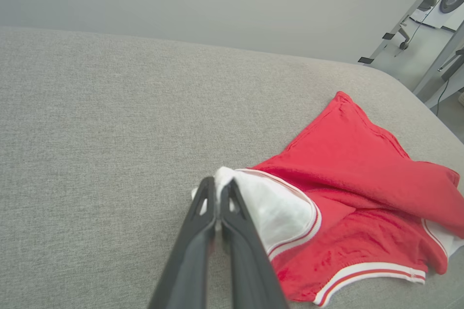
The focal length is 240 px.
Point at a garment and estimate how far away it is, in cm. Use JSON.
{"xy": [362, 213], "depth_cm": 26.6}
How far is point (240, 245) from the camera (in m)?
0.070
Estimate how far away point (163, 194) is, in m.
0.226
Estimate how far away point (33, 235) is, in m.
0.181
